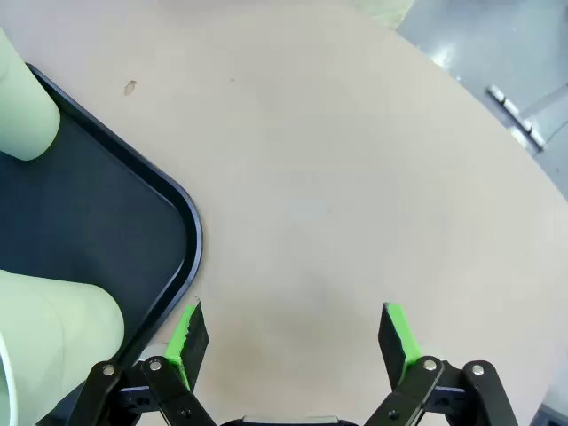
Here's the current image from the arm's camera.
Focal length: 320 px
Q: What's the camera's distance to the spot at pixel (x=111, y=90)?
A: Estimated at 25.8 centimetres.
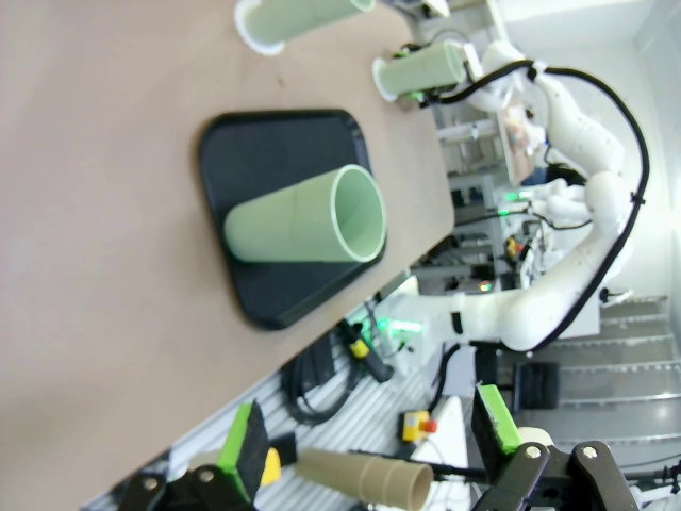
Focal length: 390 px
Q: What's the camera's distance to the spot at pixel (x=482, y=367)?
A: Estimated at 236.9 centimetres.
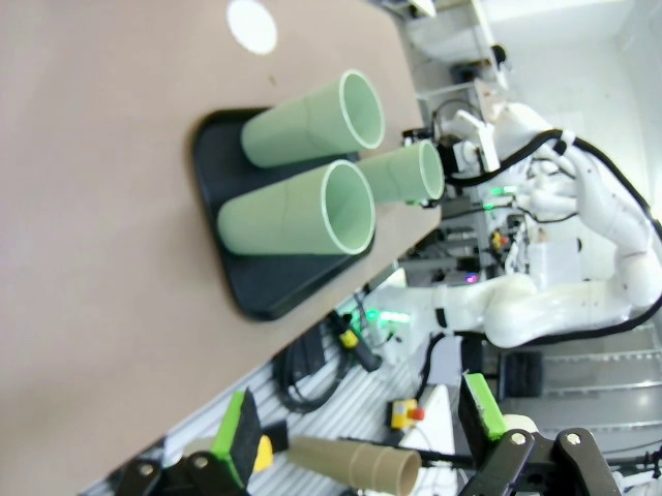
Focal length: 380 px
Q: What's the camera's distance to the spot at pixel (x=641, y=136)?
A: Estimated at 302.2 centimetres.
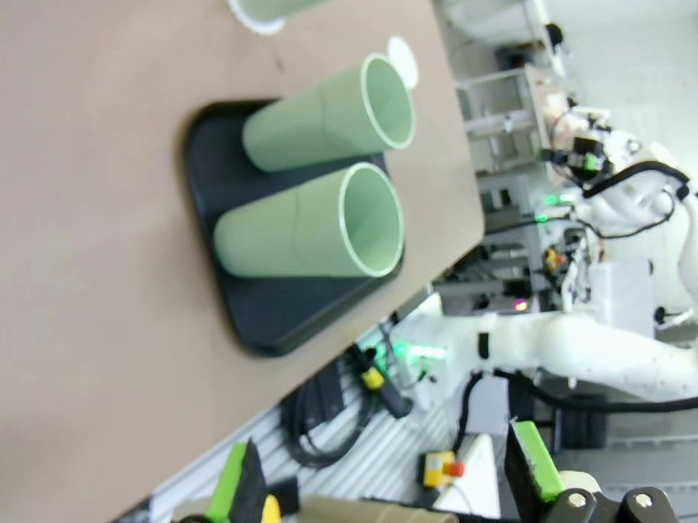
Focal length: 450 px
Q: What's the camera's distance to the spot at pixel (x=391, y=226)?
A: Estimated at 37.8 centimetres.
